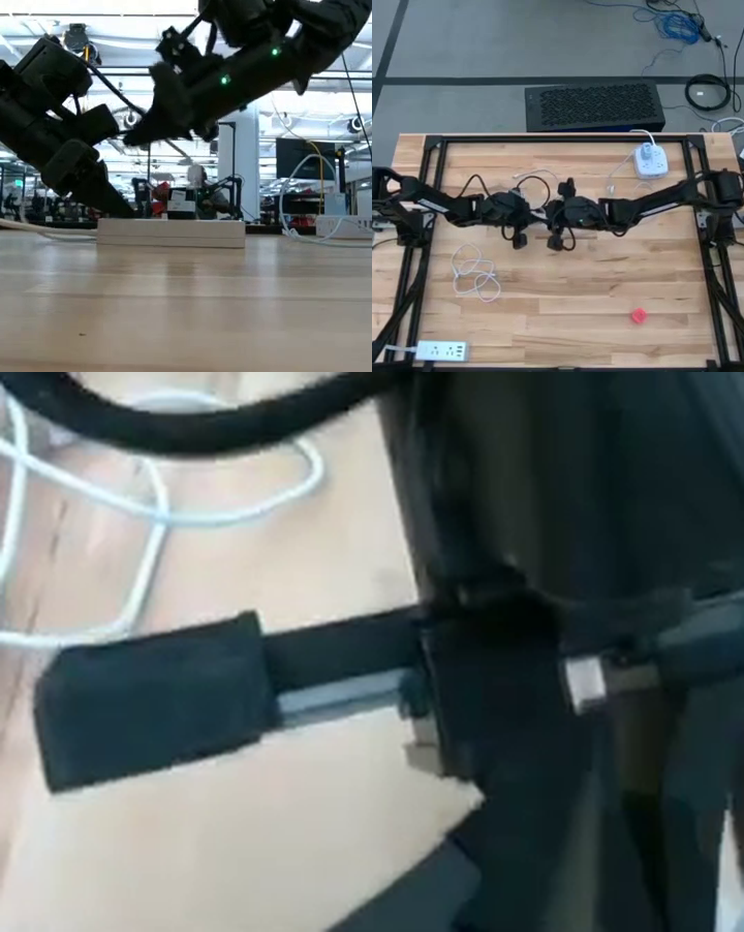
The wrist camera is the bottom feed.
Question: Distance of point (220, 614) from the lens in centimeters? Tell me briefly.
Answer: Point (220, 614) is at a depth of 30.3 cm.

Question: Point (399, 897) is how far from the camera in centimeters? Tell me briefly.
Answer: The distance between the lens and point (399, 897) is 6.6 cm.

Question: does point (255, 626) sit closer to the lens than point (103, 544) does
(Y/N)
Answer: Y

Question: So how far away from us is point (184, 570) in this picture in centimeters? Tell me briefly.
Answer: Measured from the camera, point (184, 570) is 31.8 cm away.

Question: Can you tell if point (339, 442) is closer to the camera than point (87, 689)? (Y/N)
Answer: N

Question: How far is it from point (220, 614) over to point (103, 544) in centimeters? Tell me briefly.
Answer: The 3D distance between point (220, 614) and point (103, 544) comes to 5.4 cm.

